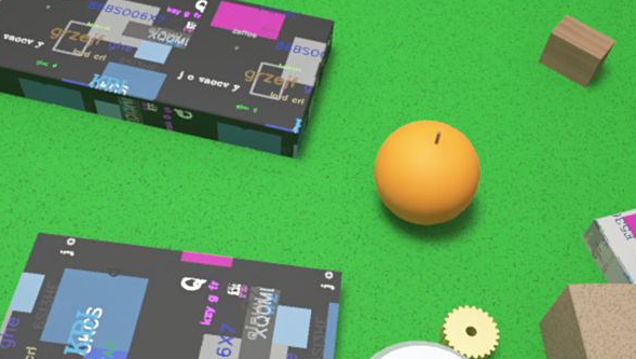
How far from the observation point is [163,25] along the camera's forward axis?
0.550 metres

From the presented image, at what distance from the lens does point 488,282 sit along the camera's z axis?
1.563 feet

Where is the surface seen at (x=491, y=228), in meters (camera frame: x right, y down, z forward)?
(0.119, 0.033, 0.502)

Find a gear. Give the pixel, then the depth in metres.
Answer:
(470,333), 0.449 metres

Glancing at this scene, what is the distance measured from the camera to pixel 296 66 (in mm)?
535

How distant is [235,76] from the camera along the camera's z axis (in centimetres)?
52.5

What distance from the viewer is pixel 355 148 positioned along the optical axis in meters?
0.534

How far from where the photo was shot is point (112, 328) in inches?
16.57

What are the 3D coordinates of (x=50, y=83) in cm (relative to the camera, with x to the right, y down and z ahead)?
(-18.7, -6.7, 51.8)

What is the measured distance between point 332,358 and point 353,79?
23.9cm

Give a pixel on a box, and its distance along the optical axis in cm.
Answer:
[150, 55], 53.1 cm

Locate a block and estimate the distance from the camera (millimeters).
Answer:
[576,51], 569 millimeters

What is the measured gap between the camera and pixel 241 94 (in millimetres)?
516

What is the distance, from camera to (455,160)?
456mm
